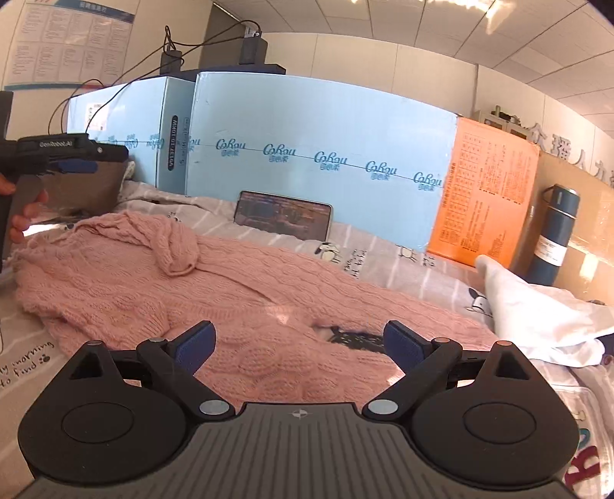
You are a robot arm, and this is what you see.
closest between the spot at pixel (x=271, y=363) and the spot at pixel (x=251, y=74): the spot at pixel (x=271, y=363)
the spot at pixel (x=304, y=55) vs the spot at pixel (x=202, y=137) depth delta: 278.5 cm
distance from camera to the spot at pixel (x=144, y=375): 7.6 cm
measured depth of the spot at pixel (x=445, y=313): 26.4 cm
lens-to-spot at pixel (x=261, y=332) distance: 21.7 cm
